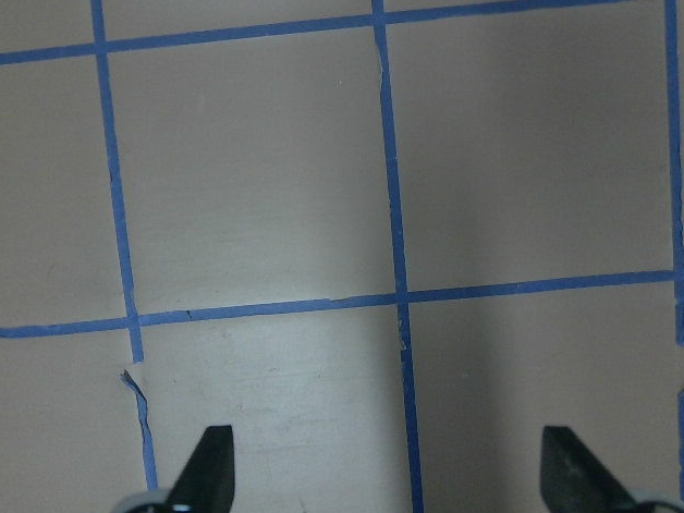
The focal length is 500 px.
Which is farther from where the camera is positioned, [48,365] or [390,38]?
[48,365]

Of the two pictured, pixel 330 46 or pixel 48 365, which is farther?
pixel 48 365

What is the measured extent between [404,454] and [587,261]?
9.28 inches

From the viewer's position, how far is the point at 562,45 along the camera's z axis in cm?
42.2

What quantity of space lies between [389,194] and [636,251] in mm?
220

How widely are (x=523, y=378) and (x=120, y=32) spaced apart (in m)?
0.463

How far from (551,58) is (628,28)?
0.069 meters

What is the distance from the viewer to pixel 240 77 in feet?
1.418

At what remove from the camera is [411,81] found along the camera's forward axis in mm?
428

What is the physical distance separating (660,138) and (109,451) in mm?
562

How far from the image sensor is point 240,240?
1.458ft

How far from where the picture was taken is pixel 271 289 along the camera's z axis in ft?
1.468

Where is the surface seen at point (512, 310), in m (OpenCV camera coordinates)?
(0.150, 0.048, 0.442)

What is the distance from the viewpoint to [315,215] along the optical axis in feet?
1.444

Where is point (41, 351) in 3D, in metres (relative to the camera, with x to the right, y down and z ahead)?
(-0.272, 0.086, 0.459)

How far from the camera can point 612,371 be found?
444 mm

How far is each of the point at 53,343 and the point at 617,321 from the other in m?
0.503

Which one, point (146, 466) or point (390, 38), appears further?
point (146, 466)

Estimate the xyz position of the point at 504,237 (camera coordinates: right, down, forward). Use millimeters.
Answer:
(142, -16, 437)

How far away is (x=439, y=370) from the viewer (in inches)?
17.67

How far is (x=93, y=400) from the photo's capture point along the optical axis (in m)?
0.461
